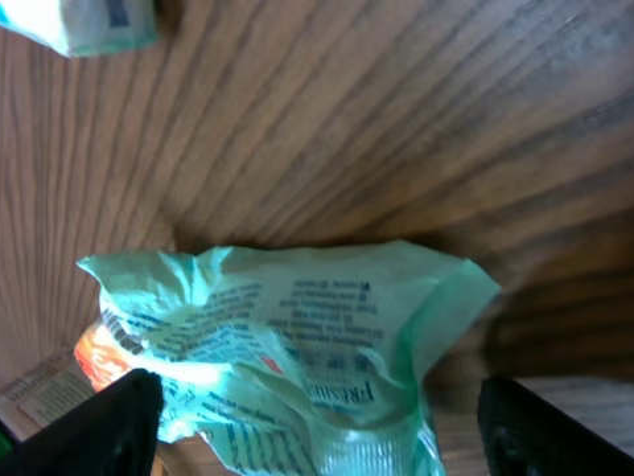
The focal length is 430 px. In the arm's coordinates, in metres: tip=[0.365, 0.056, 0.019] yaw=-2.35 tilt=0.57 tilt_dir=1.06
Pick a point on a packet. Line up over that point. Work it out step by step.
Packet: pixel (293, 339)
Going straight down, the gripper lands at: (328, 393)
Gap right in the image ≈ -0.012 m
Gap up in the image ≈ 0.008 m
Image right, in the arm's axes = (cos(yaw), sin(yaw)) = (cos(-2.35), sin(-2.35)) = (-0.703, -0.711)
Image up, in the arm's axes = (-sin(yaw), cos(yaw)) = (0.711, -0.703)
Move = gap right × image right + gap up × image up = -0.012 × (-0.703, -0.711) + 0.008 × (0.711, -0.703) = (0.014, 0.003) m
Goal = tip + move = (0.365, 0.056) + (0.014, 0.003) = (0.379, 0.059) m
Distance to move = √(0.014² + 0.003²) = 0.014 m
Lined up to begin with (within 0.02 m)? 0.014 < 0.02, so yes
